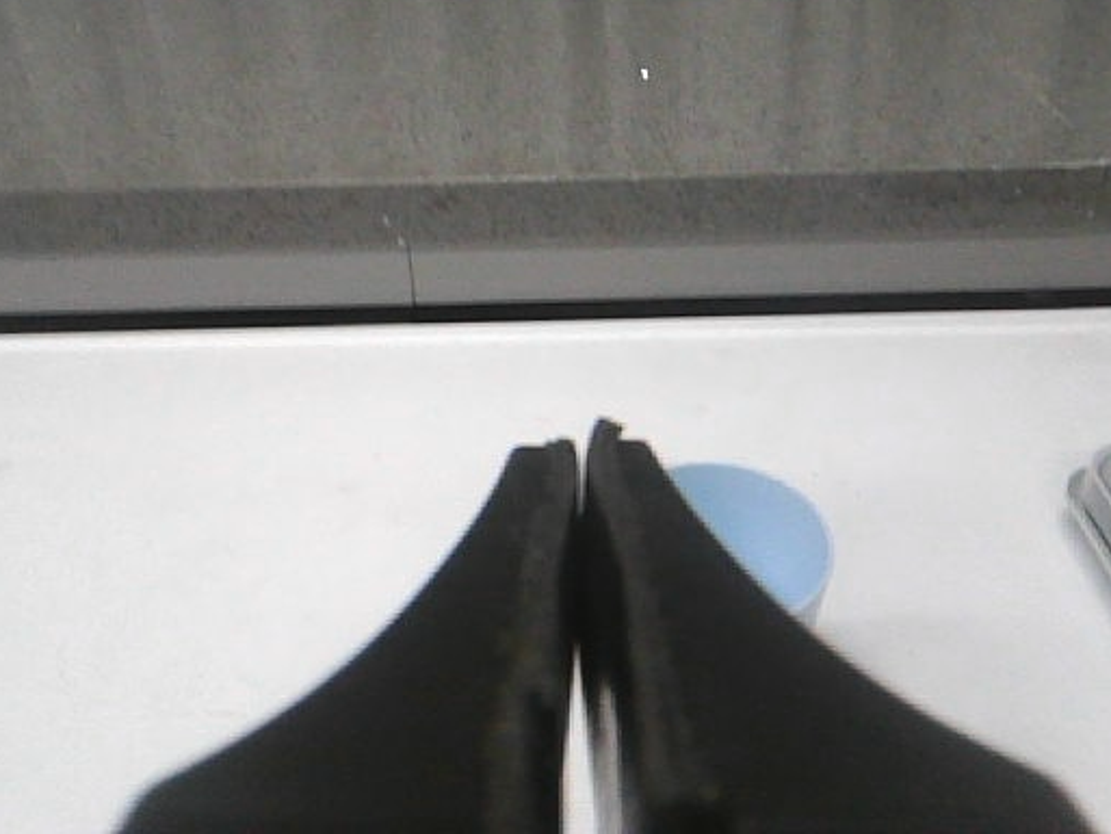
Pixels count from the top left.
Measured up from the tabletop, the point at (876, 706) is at 284 mm.
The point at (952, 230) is 57 mm above the tabletop.
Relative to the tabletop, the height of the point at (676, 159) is 94 mm.
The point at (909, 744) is 286 mm above the tabletop.
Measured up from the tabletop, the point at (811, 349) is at 0 mm.
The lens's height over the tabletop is 344 mm.
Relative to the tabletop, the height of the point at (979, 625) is 0 mm.
